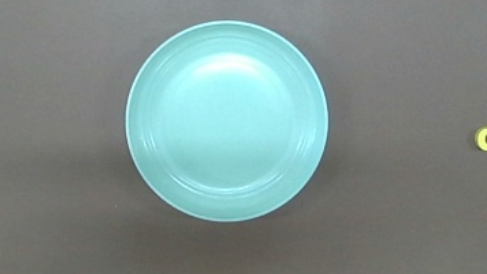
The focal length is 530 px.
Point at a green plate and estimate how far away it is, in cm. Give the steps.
Position in the image: (227, 111)
Edges: (126, 120), (327, 120)
Apparent size = 327 - 126 = 201 px
Real size ~ 19.7 cm
Distance = focal length * real size / apparent size = 530 * 19.7 / 201 = 51.9 cm
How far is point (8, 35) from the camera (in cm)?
53.7
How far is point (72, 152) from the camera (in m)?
0.54
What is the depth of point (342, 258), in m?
0.55
